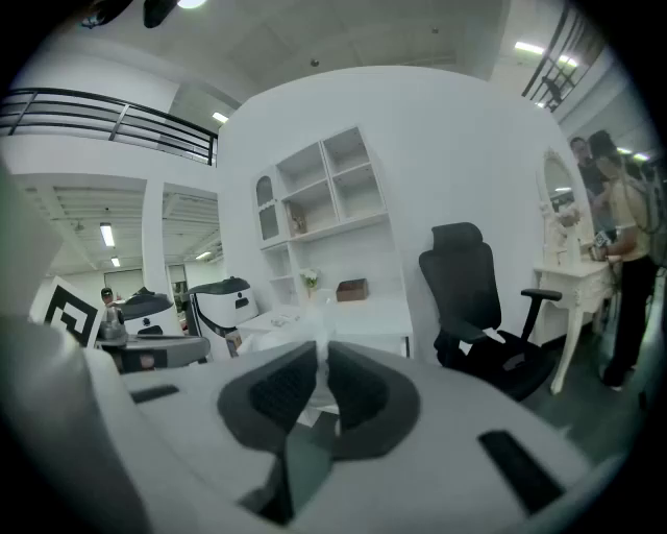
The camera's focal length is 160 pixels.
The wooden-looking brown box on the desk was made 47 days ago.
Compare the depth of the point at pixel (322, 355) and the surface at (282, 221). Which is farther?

The surface at (282, 221)

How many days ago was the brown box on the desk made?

47 days ago

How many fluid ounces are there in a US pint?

16 fluid ounces

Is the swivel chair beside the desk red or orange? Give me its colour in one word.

Black

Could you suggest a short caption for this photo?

Robot gripper facing a white desk

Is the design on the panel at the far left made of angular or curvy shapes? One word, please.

Angular

